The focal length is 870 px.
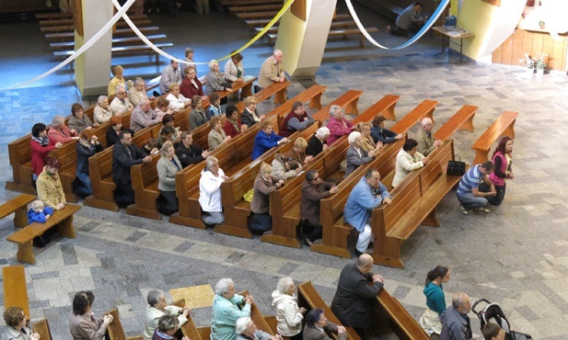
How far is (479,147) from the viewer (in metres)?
12.2

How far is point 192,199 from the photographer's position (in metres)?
11.0

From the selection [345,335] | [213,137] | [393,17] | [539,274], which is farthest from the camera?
[393,17]

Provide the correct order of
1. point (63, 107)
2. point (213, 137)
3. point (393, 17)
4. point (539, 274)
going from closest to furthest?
1. point (539, 274)
2. point (213, 137)
3. point (63, 107)
4. point (393, 17)

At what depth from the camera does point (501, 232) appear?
10.8 meters

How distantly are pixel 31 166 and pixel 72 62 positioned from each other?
229 inches

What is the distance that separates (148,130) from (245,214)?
2.37 m

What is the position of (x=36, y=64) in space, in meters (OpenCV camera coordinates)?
(-4.97, -2.11, 17.48)

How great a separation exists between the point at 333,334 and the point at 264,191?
2.92 m

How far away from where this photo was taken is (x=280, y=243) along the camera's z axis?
422 inches

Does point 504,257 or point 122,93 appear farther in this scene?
point 122,93

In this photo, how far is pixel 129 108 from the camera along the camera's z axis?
13156 millimetres

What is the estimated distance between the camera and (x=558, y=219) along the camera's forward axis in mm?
11148

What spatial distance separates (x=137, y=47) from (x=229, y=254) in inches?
323

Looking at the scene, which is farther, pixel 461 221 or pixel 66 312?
pixel 461 221

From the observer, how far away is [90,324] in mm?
7812

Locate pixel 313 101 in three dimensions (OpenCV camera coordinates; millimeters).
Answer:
(507, -1181, 15008)

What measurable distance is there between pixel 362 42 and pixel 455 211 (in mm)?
8056

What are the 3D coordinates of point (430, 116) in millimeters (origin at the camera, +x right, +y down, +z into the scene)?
(2393, -880, 14250)

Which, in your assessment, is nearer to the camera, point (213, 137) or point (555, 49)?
point (213, 137)

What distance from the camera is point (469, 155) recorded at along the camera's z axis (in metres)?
13.1

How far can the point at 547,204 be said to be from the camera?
1155 centimetres

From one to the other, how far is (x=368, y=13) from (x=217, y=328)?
14766 mm
